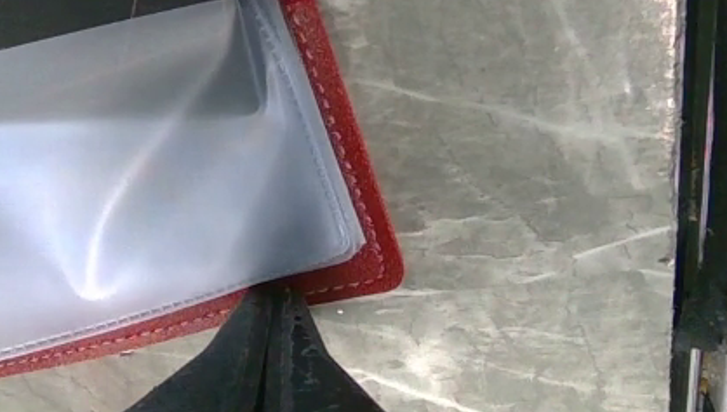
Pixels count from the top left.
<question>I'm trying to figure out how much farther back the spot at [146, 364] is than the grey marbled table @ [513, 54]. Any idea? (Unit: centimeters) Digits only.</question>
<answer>4.0</answer>
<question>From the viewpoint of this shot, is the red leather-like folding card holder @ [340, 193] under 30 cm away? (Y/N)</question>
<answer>Y.</answer>
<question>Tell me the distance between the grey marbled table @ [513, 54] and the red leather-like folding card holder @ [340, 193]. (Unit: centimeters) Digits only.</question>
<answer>3.8</answer>
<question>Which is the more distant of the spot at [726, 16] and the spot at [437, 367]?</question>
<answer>spot at [437, 367]</answer>
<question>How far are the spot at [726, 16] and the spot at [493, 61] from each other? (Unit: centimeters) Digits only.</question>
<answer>3.5</answer>
